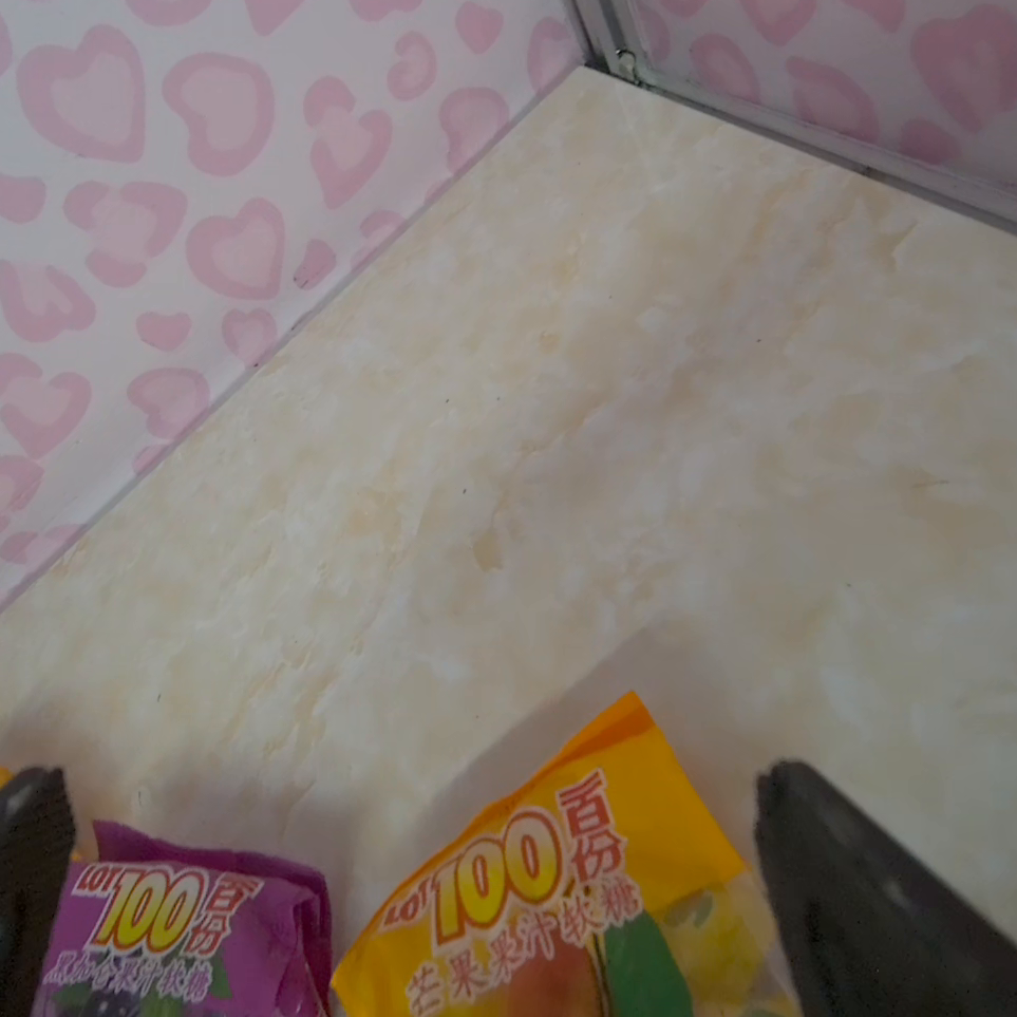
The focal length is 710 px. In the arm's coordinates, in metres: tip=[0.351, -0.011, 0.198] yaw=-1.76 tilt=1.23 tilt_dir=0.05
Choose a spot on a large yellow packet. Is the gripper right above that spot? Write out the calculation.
Large yellow packet: at (586, 917)
Going straight down, the gripper lands at: (699, 919)
Error right in the picture ≈ -0.028 m
Error up in the picture ≈ 0.001 m
Picture right, in the arm's axes = (cos(yaw), sin(yaw)) = (cos(-1.76), sin(-1.76)) = (-0.188, -0.982)
Picture up, in the arm's axes = (-sin(yaw), cos(yaw)) = (0.982, -0.188)
Move = error right × picture right + error up × picture up = -0.028 × (-0.188, -0.982) + 0.001 × (0.982, -0.188) = (0.006, 0.027) m
Goal = tip + move = (0.351, -0.011) + (0.006, 0.027) = (0.357, 0.016) m
Length of the move = √(0.006² + 0.027²) = 0.028 m
Lined up (within 0.02 m)? 0.028 ≥ 0.02, so no
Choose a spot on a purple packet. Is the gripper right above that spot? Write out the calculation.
Purple packet: at (192, 935)
Going straight down, the gripper lands at: (699, 919)
Error right in the picture ≈ -0.171 m
Error up in the picture ≈ 0.004 m
Picture right, in the arm's axes = (cos(yaw), sin(yaw)) = (cos(-1.76), sin(-1.76)) = (-0.188, -0.982)
Picture up, in the arm's axes = (-sin(yaw), cos(yaw)) = (0.982, -0.188)
Move = error right × picture right + error up × picture up = -0.171 × (-0.188, -0.982) + 0.004 × (0.982, -0.188) = (0.036, 0.167) m
Goal = tip + move = (0.351, -0.011) + (0.036, 0.167) = (0.387, 0.156) m
Length of the move = √(0.036² + 0.167²) = 0.171 m
Lined up (within 0.02 m)? 0.171 ≥ 0.02, so no
